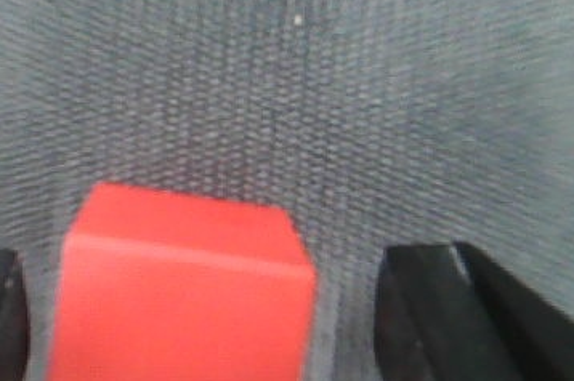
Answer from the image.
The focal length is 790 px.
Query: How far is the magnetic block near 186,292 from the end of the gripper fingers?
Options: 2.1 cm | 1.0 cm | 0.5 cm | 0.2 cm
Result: 2.1 cm
